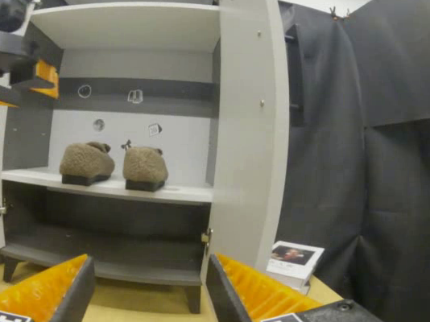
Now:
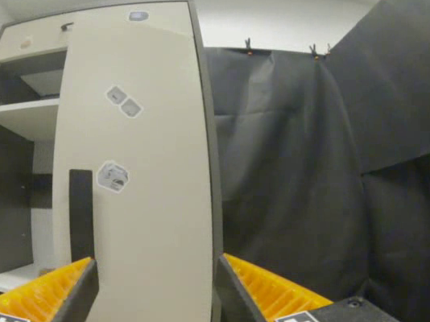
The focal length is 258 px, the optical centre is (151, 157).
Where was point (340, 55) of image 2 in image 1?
[357, 20]
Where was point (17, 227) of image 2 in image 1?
[38, 125]
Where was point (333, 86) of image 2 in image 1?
[348, 45]
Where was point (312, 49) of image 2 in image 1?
[332, 10]
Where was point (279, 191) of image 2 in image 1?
hidden
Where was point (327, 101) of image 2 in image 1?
[340, 56]
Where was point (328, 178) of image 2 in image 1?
[332, 125]
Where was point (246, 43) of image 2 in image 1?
out of view
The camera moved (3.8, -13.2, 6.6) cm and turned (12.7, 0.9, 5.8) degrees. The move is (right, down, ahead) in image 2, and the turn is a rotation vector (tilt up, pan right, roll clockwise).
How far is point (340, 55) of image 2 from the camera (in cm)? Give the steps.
Same point in image 1: (357, 20)
Lens distortion: too large to triangulate
Estimated depth ≈ 88.8 cm
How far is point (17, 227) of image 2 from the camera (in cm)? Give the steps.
Same point in image 1: (38, 125)
Lens distortion: too large to triangulate
Estimated depth ≈ 62.4 cm
